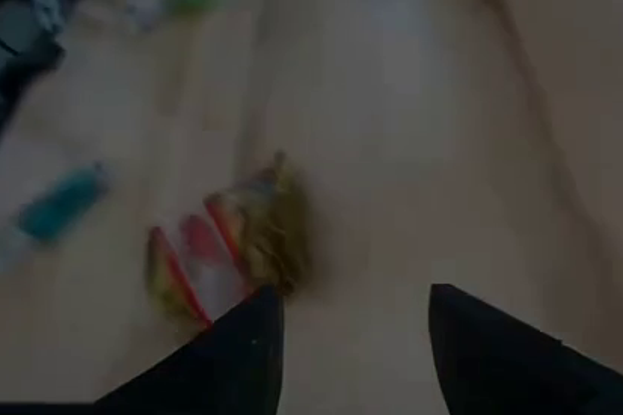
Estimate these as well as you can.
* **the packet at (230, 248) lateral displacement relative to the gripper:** left 44 mm
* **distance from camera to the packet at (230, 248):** 192 mm
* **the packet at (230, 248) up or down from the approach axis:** down
